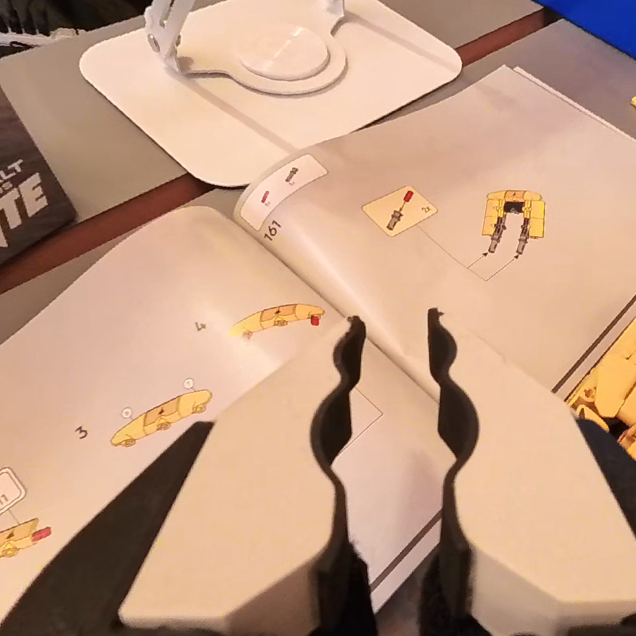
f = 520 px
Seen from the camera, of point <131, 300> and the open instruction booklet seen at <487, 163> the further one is the open instruction booklet seen at <487, 163>.
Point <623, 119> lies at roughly 14.2 inches from the camera.
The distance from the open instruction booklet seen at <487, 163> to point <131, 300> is 8.9 inches.
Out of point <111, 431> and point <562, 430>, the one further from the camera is point <111, 431>.
